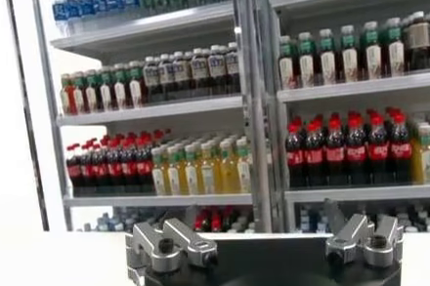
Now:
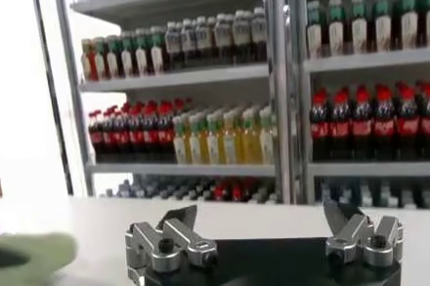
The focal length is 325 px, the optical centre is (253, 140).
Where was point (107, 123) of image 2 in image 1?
[85, 156]
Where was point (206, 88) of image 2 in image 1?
[186, 119]
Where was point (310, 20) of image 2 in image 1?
[282, 53]
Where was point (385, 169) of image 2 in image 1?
[360, 193]
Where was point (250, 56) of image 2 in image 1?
[226, 87]
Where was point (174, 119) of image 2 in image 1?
[153, 150]
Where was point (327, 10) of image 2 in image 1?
[298, 43]
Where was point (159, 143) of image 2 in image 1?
[138, 174]
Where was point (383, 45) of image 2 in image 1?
[351, 75]
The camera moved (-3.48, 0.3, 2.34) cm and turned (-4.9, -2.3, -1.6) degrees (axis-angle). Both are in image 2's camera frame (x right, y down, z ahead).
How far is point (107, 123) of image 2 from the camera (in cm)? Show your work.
Match in image 1: (85, 156)
Lens distortion: small
Corrected for the turn = (85, 156) rotated by (4.9, 2.3, 1.6) degrees = (101, 124)
Disparity in x = 101 - 107 = -6 px, too small to triangulate
Depth by eye ~ 137.2 cm
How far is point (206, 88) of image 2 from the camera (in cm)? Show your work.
Match in image 1: (186, 119)
Lens distortion: small
Corrected for the turn = (186, 119) rotated by (4.9, 2.3, 1.6) degrees = (200, 89)
Disparity in x = 200 - 206 = -6 px, too small to triangulate
Depth by eye ~ 153.6 cm
